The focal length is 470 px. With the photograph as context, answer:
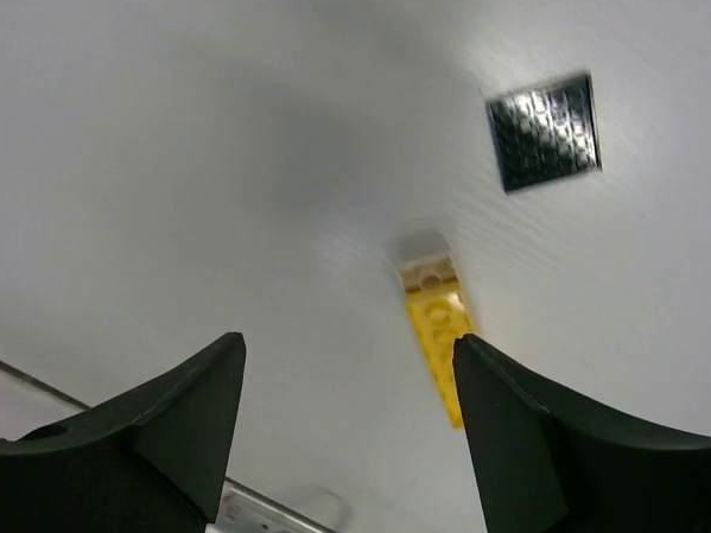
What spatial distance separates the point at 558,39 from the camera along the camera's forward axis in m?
0.216

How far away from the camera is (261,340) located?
313 millimetres

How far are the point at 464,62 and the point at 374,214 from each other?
90mm

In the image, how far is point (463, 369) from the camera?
0.136 m

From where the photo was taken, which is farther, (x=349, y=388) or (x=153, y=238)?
(x=349, y=388)

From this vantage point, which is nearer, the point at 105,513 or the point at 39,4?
the point at 105,513

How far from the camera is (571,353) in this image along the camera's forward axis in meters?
0.284

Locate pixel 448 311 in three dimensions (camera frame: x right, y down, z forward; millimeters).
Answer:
(49, 24, 248)

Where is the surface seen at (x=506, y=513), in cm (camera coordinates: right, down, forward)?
(3.3, 5.4, 10.0)

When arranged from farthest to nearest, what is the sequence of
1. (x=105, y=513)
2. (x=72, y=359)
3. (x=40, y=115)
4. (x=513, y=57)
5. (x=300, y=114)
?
(x=72, y=359) → (x=40, y=115) → (x=300, y=114) → (x=513, y=57) → (x=105, y=513)

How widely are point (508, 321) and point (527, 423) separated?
203 millimetres

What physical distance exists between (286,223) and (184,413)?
0.615 feet

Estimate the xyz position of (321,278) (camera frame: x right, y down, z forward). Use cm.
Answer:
(-2.1, 0.7, 28.7)

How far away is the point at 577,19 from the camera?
21.1cm

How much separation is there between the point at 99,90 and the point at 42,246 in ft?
0.384

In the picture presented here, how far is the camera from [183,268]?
0.976 ft

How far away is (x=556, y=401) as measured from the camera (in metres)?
0.088

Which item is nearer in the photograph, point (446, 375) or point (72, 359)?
point (446, 375)

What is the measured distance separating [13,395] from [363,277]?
0.998ft

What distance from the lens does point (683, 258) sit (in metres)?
0.250

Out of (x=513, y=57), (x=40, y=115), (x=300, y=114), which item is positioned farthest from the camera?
(x=40, y=115)

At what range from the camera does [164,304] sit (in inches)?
12.26
